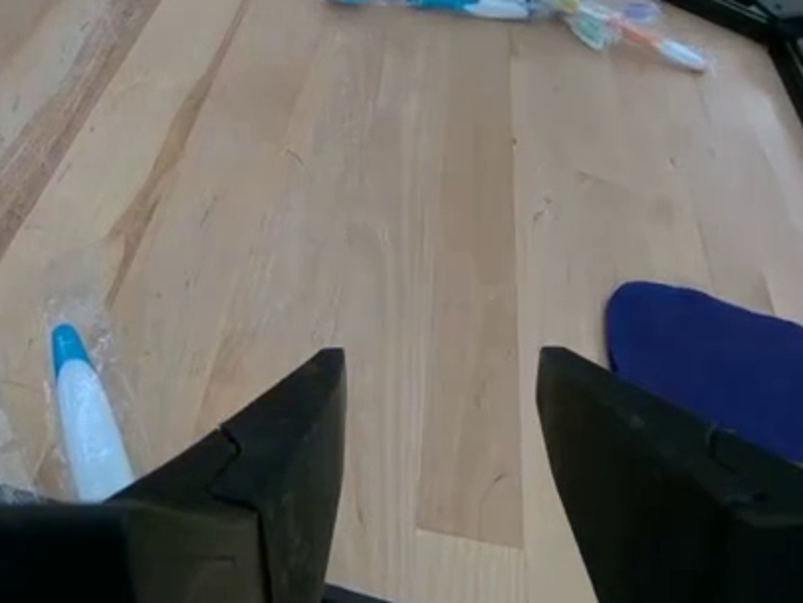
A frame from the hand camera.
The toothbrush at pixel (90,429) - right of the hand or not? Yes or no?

No.

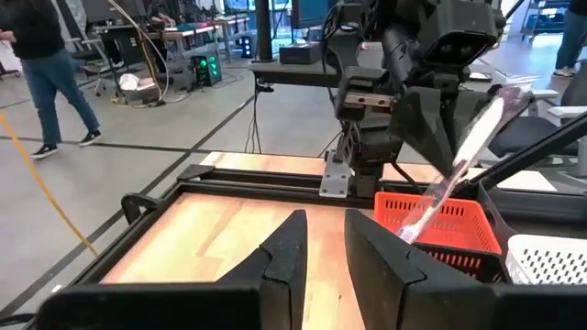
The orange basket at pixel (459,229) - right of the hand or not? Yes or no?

Yes.

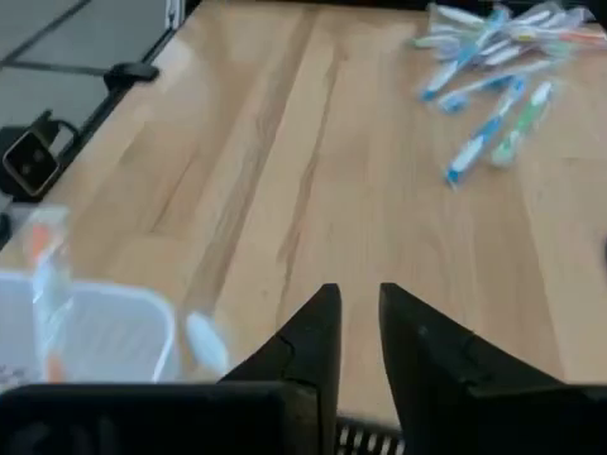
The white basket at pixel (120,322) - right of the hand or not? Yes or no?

No.

